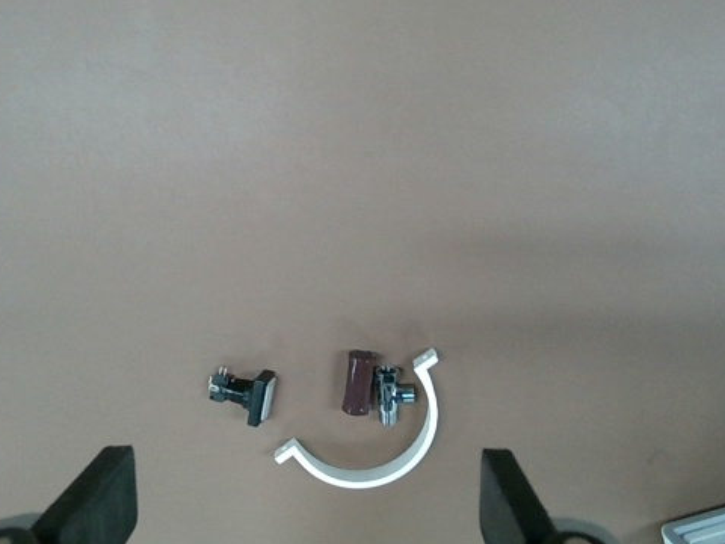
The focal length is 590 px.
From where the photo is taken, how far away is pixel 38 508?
63.0 cm

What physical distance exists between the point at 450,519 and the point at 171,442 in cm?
31.4

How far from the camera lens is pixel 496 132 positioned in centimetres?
57.1

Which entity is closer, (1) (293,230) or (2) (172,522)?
(1) (293,230)

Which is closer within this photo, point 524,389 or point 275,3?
point 275,3

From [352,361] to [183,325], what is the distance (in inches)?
7.00

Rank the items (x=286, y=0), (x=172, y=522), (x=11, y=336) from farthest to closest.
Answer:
(x=172, y=522) > (x=11, y=336) > (x=286, y=0)

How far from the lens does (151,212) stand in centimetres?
57.5

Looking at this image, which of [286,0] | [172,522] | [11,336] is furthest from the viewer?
[172,522]

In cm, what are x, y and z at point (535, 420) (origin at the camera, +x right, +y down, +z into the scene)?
(18.3, 15.7, 62.8)

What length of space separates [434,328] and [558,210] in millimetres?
171

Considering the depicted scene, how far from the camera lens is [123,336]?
0.598 m

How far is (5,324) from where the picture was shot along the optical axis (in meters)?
0.592

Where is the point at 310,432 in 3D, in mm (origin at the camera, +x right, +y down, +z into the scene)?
(-56, 170, 623)

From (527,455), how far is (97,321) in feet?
1.558

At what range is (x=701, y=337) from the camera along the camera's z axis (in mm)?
617

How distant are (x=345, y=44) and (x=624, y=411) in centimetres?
47.5

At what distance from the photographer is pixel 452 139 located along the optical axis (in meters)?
0.571

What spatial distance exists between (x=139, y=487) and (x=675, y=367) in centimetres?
58.5

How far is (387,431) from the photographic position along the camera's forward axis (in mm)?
625

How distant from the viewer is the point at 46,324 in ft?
1.945

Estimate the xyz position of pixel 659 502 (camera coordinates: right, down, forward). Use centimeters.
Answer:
(32.4, 25.2, 65.1)
